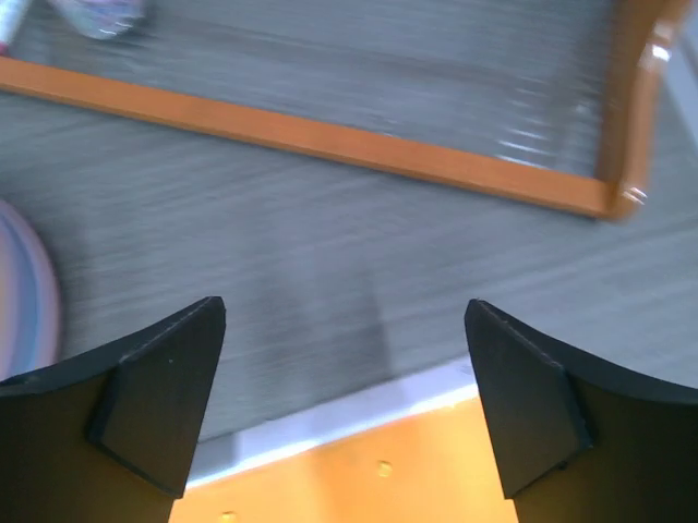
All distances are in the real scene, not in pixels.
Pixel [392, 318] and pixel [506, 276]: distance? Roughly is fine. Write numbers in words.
three inches
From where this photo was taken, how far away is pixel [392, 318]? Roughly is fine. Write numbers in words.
ten inches
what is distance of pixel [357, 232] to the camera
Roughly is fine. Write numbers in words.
eleven inches
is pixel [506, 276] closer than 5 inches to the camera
no
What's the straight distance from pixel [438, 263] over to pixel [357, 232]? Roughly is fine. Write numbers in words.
two inches
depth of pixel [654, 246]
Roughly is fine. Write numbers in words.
ten inches
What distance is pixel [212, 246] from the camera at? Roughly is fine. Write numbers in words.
eleven inches
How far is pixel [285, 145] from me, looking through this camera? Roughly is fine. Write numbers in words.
ten inches
